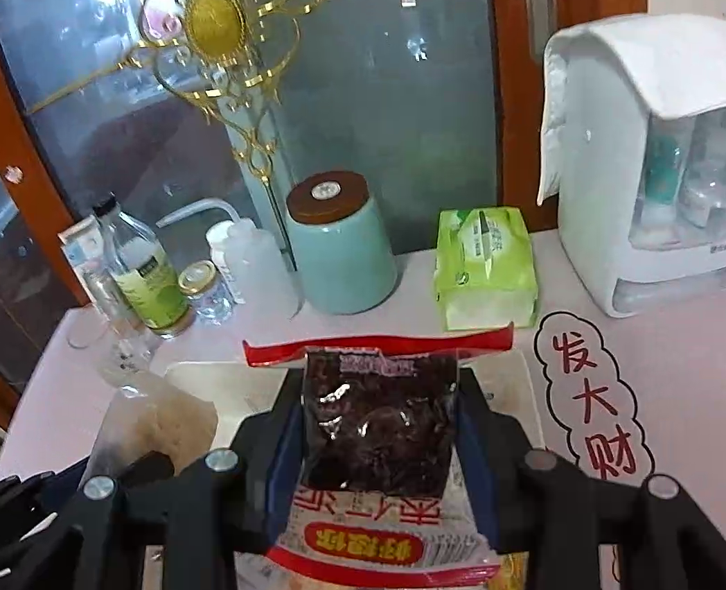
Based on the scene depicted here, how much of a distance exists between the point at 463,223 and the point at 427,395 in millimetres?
382

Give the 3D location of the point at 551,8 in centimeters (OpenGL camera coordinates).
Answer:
(20.3, 30.7, -34.7)

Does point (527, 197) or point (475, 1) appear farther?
point (527, 197)

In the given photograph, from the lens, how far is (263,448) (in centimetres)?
8.5

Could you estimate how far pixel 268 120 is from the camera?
1.476ft

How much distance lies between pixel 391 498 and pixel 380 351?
0.126 ft

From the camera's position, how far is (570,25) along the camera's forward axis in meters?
0.354

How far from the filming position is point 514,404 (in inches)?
12.42

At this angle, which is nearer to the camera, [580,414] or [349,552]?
[349,552]

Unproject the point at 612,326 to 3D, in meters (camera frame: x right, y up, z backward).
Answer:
(0.267, -0.038, -0.398)

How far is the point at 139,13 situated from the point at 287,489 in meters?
0.479

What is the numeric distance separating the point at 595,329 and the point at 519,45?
32.0 centimetres

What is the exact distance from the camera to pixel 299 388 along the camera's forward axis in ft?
0.346

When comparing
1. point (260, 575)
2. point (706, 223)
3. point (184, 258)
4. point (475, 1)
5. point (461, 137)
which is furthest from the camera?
point (184, 258)

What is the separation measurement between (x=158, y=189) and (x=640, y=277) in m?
0.563

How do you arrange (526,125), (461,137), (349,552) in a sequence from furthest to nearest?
(461,137) → (526,125) → (349,552)

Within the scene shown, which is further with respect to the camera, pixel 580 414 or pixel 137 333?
pixel 137 333

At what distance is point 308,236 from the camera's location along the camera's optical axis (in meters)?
0.420

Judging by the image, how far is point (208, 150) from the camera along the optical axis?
468 millimetres

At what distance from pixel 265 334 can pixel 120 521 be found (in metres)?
0.441

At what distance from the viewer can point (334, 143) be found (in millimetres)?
480

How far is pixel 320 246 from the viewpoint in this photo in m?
0.424

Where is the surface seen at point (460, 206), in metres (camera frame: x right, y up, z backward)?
(0.131, 0.118, -0.550)
